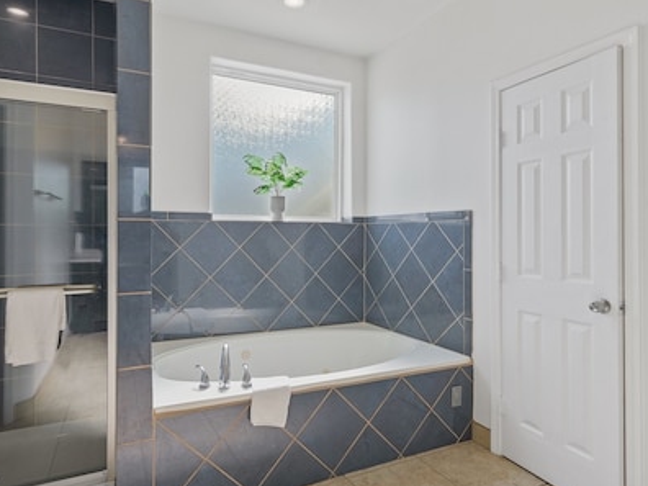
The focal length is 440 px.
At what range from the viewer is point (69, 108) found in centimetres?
180

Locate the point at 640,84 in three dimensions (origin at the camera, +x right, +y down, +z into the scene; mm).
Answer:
(1222, -619, 1743)

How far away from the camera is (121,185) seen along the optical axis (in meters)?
1.65

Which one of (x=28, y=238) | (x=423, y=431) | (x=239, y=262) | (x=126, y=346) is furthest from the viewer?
(x=239, y=262)

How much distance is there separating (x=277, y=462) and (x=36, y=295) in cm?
132

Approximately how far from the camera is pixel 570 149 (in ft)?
6.54

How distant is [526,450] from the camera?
2239mm

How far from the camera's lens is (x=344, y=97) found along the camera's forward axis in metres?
3.43

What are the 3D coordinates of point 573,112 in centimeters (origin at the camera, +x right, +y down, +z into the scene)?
(110, -58, 198)

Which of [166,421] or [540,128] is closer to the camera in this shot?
[166,421]

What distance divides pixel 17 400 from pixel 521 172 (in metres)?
2.67

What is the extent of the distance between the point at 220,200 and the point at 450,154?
1552mm

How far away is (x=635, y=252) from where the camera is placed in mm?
1761

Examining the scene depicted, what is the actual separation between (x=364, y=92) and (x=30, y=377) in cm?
284

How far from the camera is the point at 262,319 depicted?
3.04m

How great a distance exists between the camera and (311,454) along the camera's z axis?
2052 mm

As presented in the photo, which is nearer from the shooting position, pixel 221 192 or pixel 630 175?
pixel 630 175

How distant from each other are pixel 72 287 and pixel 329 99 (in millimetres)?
2321

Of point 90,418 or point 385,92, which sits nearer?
point 90,418

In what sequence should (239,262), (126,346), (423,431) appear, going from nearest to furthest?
(126,346), (423,431), (239,262)

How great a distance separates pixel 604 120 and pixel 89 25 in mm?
2820

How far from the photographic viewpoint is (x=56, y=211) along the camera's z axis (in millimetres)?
1990

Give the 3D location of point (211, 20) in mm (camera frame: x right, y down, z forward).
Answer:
(-736, -1445, 2777)
